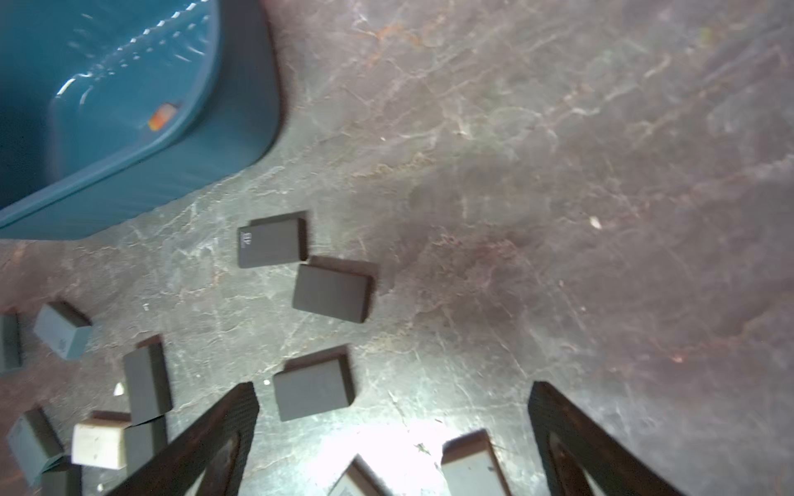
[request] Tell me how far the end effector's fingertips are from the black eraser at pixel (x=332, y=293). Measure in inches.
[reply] Approximately 3.0 in
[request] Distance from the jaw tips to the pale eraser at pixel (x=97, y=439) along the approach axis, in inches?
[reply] Approximately 2.0 in
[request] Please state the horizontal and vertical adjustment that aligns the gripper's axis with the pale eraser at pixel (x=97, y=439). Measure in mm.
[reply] Left by 203 mm, then down by 110 mm
